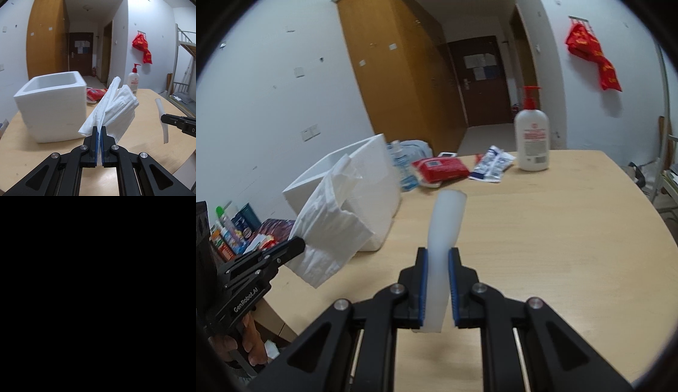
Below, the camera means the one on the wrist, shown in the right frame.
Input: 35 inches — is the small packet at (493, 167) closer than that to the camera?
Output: yes
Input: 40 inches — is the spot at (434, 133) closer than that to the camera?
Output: no
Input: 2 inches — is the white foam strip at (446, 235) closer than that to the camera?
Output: no
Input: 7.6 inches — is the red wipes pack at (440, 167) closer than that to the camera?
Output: no
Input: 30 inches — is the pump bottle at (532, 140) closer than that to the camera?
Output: yes
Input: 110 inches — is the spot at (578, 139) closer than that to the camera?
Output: yes
